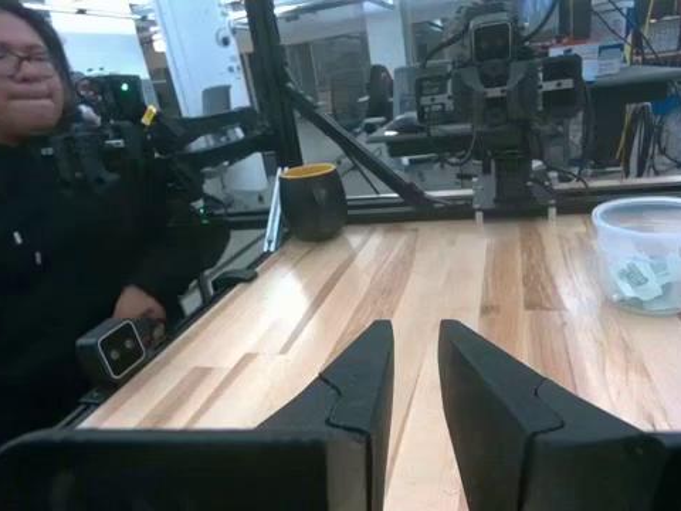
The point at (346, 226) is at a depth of 77.7 cm.
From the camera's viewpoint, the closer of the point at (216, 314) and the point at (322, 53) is the point at (216, 314).
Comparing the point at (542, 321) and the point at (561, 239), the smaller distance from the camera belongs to the point at (542, 321).
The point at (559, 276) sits 49.1 cm from the camera.
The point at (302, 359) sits 42.9 cm from the camera.
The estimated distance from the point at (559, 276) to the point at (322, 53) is 367.6 cm.
